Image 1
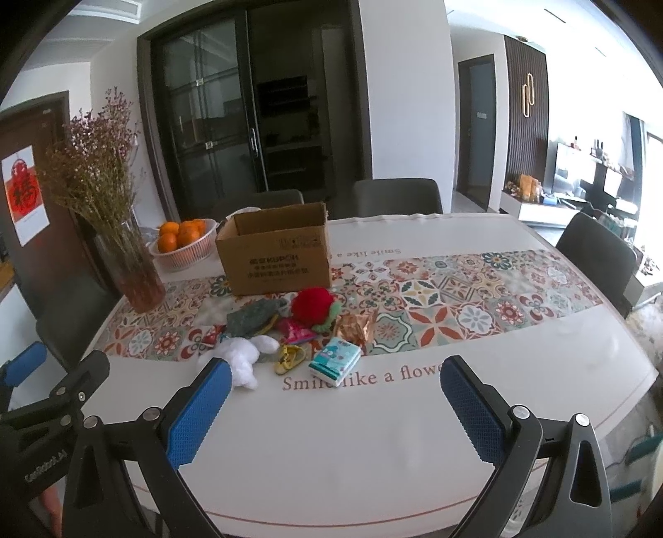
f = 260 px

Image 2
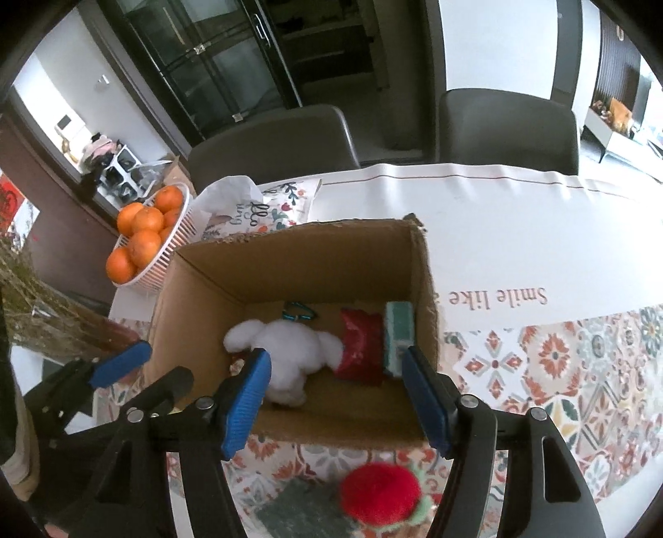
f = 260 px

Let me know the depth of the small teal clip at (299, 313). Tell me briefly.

The depth is 316mm.

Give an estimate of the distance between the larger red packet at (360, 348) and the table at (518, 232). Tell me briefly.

Roughly 291mm.

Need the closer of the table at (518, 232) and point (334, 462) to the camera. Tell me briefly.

It looks like point (334, 462) is nearer.

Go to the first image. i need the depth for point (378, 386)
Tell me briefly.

Maybe 366mm.

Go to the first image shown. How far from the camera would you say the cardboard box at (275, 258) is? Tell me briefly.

Roughly 514mm from the viewpoint.

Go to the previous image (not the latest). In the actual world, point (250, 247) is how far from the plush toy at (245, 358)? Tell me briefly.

My estimate is 229mm.

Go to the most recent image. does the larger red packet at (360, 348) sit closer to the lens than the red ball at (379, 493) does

Nope

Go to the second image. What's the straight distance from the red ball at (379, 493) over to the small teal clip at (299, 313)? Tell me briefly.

227mm

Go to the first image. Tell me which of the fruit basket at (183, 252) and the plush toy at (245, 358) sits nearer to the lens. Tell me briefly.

The plush toy is closer to the camera.

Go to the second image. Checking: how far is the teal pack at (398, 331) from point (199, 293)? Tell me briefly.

Looks like 217mm.

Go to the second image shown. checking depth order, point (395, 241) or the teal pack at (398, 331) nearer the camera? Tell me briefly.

Point (395, 241) is closer to the camera.

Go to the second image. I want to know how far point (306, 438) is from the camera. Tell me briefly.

I'd estimate 126mm.

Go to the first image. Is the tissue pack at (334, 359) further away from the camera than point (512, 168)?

Nope

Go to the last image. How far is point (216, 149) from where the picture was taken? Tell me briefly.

Estimated at 436mm.

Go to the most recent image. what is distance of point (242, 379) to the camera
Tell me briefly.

The depth is 90mm.

